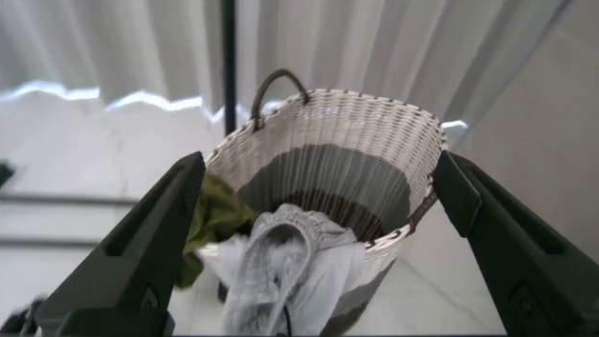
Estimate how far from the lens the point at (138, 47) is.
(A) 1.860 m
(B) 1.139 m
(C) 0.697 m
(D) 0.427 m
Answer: B
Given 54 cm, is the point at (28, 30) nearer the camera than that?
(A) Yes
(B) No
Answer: B
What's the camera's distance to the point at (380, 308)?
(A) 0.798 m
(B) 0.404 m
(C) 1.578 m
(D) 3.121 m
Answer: A
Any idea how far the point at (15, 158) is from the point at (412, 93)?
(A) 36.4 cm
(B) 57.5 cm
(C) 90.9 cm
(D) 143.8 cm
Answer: D
